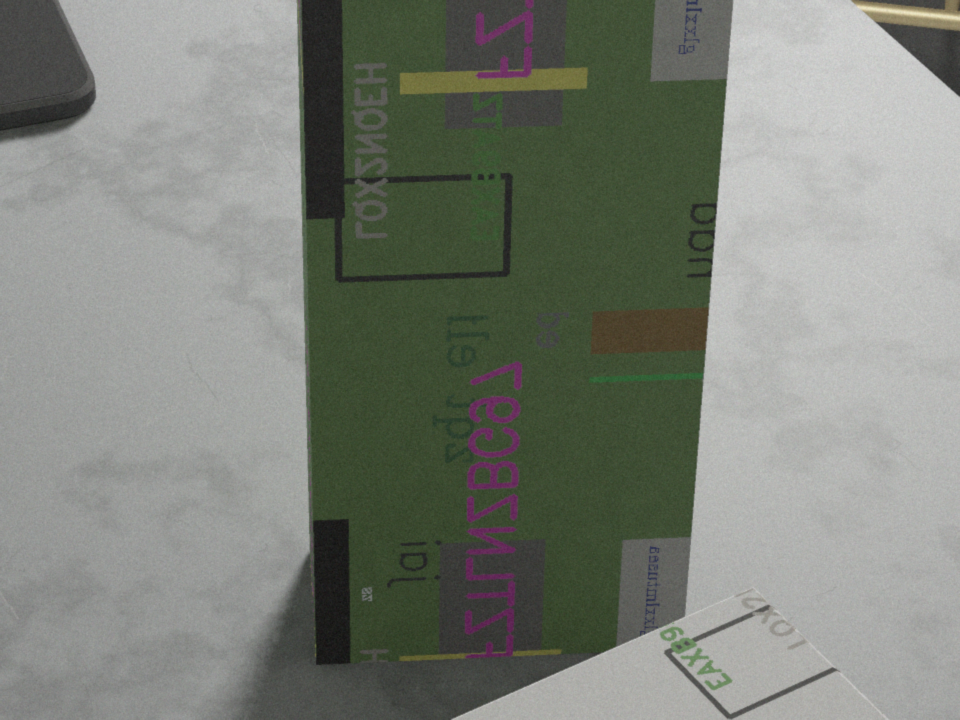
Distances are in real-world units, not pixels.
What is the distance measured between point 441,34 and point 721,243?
0.795ft

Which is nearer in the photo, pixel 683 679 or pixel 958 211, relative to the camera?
pixel 683 679

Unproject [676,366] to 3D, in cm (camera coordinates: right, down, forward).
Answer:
(4.1, 0.1, 65.2)

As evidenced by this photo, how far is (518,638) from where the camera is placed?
0.698 meters

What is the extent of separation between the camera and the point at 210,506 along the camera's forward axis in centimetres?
74.0

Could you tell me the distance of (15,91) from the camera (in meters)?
0.862

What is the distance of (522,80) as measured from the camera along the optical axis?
60.5 cm

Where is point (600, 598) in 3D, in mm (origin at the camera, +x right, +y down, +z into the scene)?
(27, 53, 692)

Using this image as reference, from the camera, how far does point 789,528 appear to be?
0.737 meters

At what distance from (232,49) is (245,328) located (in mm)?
131

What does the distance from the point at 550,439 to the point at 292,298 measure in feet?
0.522

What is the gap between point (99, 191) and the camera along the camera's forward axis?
2.756ft

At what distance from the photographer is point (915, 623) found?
713 millimetres

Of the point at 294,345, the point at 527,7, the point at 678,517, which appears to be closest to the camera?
the point at 527,7

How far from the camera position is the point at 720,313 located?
802mm

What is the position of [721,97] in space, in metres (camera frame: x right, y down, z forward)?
(0.047, -0.051, 0.611)

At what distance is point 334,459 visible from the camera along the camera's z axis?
0.661m

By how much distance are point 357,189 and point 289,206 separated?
0.220 metres

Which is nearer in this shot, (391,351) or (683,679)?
(683,679)

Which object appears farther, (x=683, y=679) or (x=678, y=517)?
(x=678, y=517)

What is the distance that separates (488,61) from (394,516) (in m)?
0.117

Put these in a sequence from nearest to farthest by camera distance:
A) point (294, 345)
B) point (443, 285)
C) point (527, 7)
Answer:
point (527, 7), point (443, 285), point (294, 345)

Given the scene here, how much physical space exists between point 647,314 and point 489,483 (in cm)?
5.5
